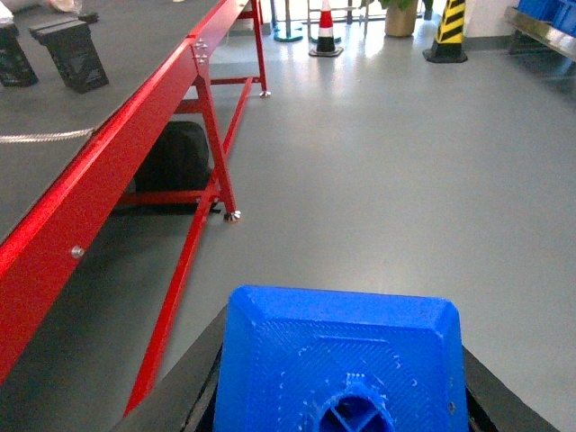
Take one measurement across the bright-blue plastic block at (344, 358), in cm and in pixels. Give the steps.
Actual span ≈ 4.5 cm
Edges: (221, 358), (463, 358)
Apparent span = 463 − 221 = 242 px
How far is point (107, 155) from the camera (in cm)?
65.2
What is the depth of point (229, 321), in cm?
6.9
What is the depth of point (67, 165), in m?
0.59
